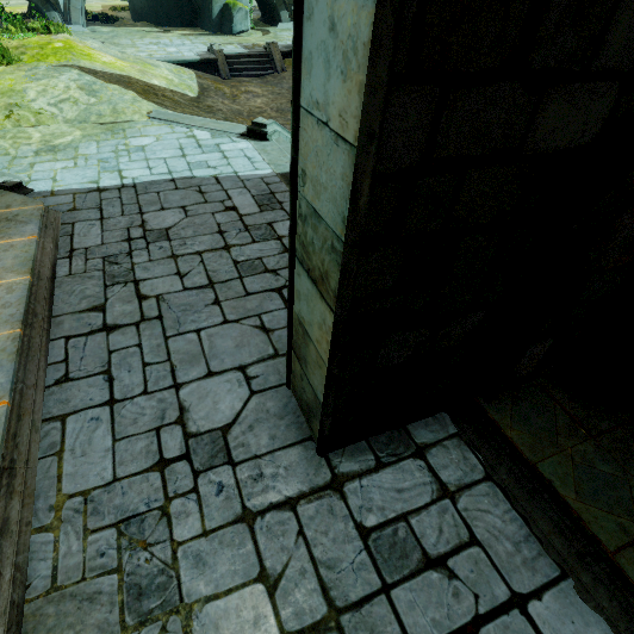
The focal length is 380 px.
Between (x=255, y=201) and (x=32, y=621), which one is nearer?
(x=32, y=621)

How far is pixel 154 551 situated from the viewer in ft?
10.3

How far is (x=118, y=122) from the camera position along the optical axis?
1091 centimetres

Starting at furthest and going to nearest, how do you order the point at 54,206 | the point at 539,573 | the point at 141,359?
1. the point at 54,206
2. the point at 141,359
3. the point at 539,573

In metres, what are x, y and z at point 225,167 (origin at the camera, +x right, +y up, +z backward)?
(-2.20, 3.55, -8.97)

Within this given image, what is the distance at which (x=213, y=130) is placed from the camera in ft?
35.3

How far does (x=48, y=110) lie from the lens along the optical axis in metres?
10.7

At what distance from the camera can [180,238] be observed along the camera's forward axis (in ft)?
21.7

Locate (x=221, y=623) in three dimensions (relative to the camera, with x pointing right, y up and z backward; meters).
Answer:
(-0.74, -2.34, -2.85)

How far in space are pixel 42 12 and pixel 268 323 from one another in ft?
93.6

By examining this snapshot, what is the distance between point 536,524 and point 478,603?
3.03 feet

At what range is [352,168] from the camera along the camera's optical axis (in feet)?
6.62

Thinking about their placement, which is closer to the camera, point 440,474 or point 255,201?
point 440,474

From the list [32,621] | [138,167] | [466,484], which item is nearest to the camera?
[32,621]

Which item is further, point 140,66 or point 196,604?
point 140,66

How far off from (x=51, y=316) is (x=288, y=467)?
3.90m

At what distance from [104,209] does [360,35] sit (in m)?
7.10

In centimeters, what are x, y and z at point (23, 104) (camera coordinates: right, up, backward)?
(-856, 617, -1063)

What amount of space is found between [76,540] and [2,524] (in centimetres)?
61

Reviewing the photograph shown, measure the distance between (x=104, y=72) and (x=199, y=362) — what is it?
13.8 metres

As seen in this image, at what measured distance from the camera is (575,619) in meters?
3.10

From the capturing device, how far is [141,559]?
3.10 metres

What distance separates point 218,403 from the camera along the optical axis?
14.0ft
